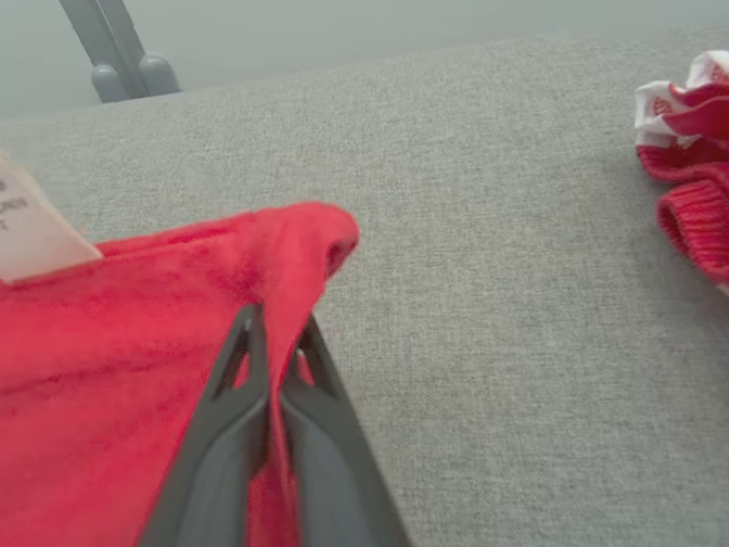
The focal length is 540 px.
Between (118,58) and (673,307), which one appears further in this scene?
(118,58)

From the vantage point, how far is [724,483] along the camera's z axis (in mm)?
170

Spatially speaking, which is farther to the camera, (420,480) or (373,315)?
(373,315)

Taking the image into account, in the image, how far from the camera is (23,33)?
59.4cm

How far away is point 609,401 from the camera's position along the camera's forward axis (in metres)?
0.18

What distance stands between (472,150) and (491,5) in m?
0.44

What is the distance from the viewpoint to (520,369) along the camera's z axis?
0.634 ft

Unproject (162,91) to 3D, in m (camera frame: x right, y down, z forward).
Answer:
(-0.265, -0.243, 0.673)

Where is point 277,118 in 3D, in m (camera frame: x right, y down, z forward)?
(-0.050, -0.090, 0.306)

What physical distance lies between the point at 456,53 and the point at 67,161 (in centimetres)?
24.8

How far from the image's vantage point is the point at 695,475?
0.562 feet

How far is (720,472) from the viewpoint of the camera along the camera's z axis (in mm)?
172

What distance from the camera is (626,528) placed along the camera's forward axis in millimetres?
163

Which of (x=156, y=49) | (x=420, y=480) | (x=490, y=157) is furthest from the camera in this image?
(x=156, y=49)

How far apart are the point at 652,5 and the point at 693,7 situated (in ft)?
0.14

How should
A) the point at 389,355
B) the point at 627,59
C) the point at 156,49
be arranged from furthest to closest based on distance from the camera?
the point at 156,49 > the point at 627,59 > the point at 389,355

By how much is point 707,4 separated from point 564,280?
1.980 ft

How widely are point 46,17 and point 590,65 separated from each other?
0.60 metres

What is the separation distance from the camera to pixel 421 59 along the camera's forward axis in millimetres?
349

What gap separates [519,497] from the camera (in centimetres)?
16.8

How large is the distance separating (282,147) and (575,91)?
150 millimetres

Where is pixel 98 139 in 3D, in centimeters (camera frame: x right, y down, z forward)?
(-16.7, -8.6, 31.3)

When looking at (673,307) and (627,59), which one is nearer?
(673,307)
